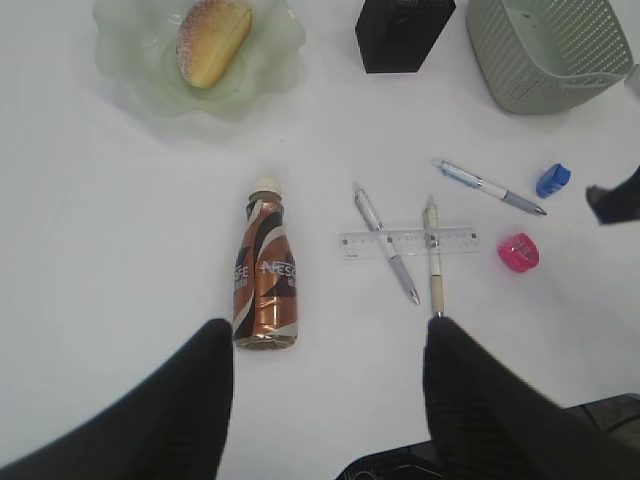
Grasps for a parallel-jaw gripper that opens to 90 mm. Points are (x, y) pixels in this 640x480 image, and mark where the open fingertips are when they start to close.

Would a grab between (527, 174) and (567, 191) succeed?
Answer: Yes

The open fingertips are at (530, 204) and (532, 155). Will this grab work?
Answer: No

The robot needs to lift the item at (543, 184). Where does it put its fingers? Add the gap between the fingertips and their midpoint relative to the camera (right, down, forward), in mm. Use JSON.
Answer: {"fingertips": [[533, 173], [561, 196]], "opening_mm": 43, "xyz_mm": [273, -47, 597]}

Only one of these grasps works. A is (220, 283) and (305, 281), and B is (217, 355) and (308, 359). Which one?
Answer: A

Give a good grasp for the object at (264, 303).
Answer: [[222, 259], [301, 258]]

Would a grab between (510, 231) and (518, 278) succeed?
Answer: Yes

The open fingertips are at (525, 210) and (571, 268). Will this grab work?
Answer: No

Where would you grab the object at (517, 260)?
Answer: [[501, 231], [532, 279]]

